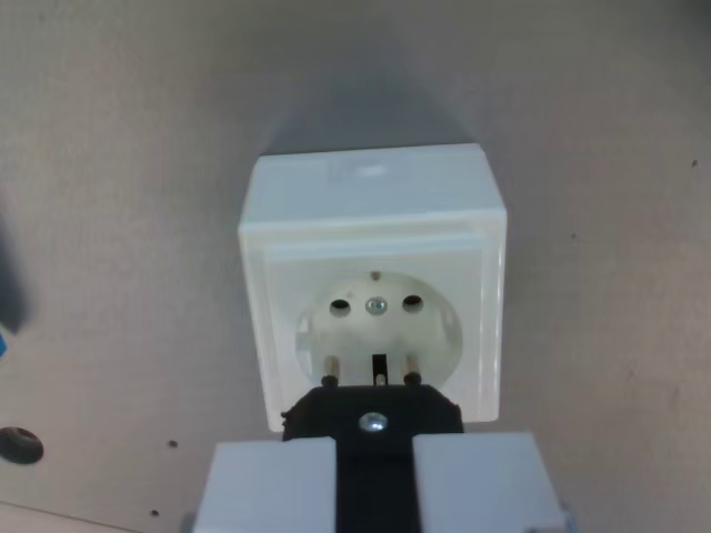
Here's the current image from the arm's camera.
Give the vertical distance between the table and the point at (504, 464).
roughly 108 millimeters
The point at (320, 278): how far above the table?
roughly 50 millimeters
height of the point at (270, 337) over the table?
roughly 50 millimeters
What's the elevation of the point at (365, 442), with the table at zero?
roughly 99 millimeters
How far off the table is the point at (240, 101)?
roughly 0 millimeters
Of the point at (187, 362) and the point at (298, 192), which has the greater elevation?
the point at (298, 192)
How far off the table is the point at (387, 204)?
roughly 39 millimeters
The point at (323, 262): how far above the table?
roughly 49 millimeters
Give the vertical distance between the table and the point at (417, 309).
roughly 34 millimeters
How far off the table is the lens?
roughly 185 millimeters
